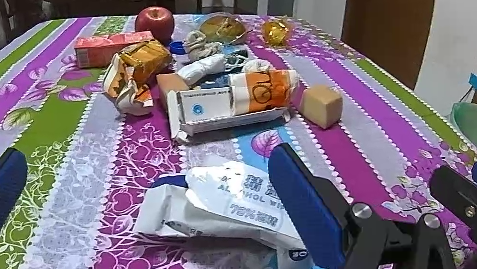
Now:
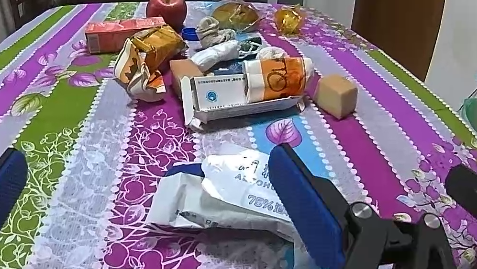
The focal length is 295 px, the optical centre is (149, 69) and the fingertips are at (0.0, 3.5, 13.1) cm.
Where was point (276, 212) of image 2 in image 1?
[258, 220]
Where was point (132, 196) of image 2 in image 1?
[120, 207]
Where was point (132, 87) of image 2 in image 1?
[120, 101]
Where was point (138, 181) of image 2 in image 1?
[126, 193]
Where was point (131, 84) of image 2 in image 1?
[119, 98]
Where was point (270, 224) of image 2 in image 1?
[253, 232]
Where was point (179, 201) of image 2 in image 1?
[164, 211]
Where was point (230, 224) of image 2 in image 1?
[214, 232]
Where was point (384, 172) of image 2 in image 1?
[369, 179]
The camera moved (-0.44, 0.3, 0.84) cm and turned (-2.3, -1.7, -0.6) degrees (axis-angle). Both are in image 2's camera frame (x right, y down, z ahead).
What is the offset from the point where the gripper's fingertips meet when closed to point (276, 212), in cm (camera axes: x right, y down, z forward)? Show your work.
Match in image 1: (258, 220)
Lens distortion: too large to triangulate
Estimated depth ~ 14.3 cm
Right of the camera ~ 7.3 cm
Down from the camera ~ 8.2 cm
From the fingertips = (right, down, depth) - fingertips = (7.3, 8.2, 14.3) - (0.0, 3.5, 13.1) = (7.3, 4.7, 1.2) cm
Would the fingertips close on that exact spot? no
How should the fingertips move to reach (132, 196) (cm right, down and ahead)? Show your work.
Match in image 1: (120, 207)
Lens distortion: too large to triangulate
Estimated depth ~ 20.9 cm
Right of the camera ~ -1.2 cm
Down from the camera ~ 9.7 cm
From the fingertips = (right, down, depth) - fingertips = (-1.2, 9.7, 20.9) - (0.0, 3.5, 13.1) = (-1.2, 6.2, 7.8) cm
Would the fingertips close on that exact spot? no
